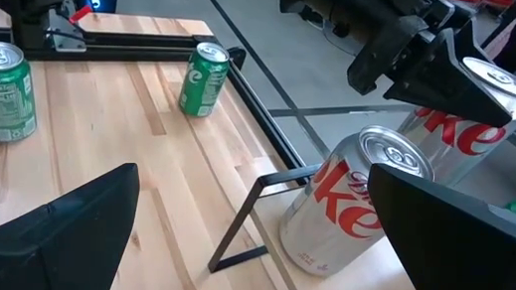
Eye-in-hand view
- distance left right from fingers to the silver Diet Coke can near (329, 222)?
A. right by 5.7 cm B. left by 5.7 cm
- A
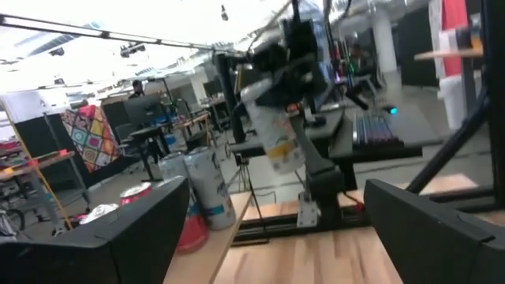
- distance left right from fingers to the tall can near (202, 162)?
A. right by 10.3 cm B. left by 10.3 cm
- B
